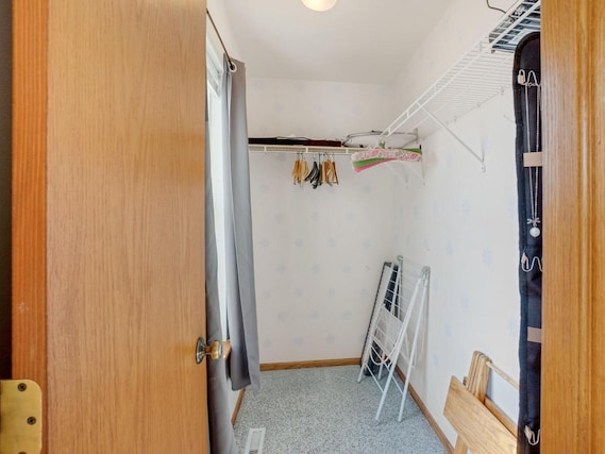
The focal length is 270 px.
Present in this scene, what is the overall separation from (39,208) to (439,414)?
2.16 m

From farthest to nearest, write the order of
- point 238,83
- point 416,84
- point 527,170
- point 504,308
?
point 416,84 → point 238,83 → point 504,308 → point 527,170

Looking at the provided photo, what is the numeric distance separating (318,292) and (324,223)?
2.06 ft

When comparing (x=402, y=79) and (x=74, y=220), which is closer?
(x=74, y=220)

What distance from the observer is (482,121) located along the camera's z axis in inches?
51.6

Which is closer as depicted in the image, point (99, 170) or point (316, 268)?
point (99, 170)

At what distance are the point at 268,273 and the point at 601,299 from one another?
85.6 inches

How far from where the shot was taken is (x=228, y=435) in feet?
3.61

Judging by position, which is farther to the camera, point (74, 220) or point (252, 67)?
point (252, 67)

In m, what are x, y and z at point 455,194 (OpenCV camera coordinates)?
(0.89, -0.19, 1.54)

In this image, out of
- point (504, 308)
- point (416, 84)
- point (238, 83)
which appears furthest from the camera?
point (416, 84)

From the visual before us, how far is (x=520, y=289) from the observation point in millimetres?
712

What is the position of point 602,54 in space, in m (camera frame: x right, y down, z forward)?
(0.44, -0.25, 0.39)

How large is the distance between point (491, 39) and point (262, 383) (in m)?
2.50

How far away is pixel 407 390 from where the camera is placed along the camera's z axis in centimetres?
198

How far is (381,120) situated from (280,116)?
909 millimetres

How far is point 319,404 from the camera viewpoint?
1954 millimetres

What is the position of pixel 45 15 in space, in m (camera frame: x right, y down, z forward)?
(-0.30, -0.25, 0.33)

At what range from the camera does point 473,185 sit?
1.39 m

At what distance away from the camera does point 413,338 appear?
6.71 ft

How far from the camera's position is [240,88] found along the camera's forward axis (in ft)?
4.93

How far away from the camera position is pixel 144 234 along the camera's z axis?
0.53m

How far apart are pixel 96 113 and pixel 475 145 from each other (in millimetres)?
1551
